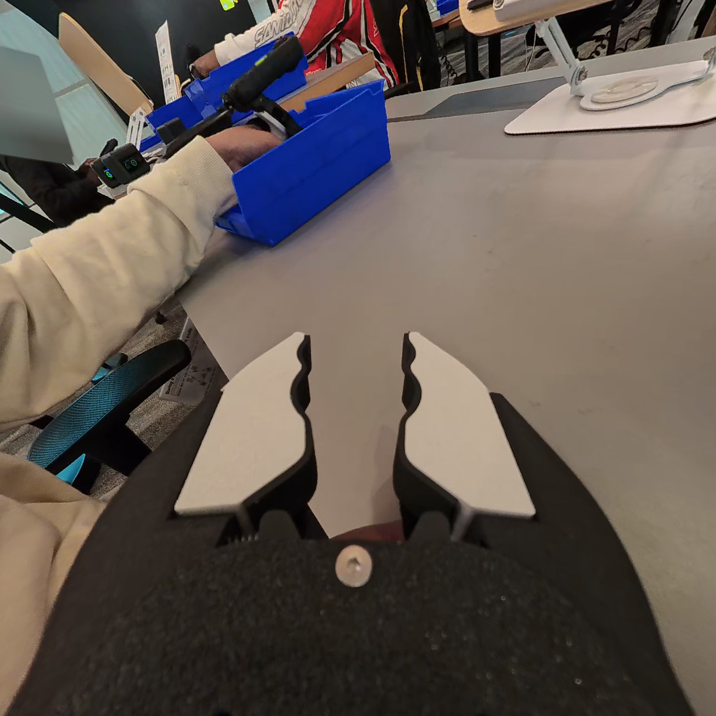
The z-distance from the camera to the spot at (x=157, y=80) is 280.7 centimetres.
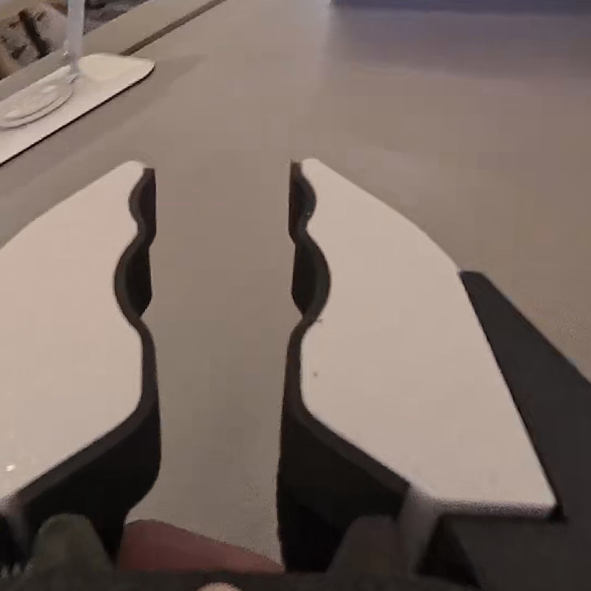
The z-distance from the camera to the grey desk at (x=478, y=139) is 32.5 centimetres.
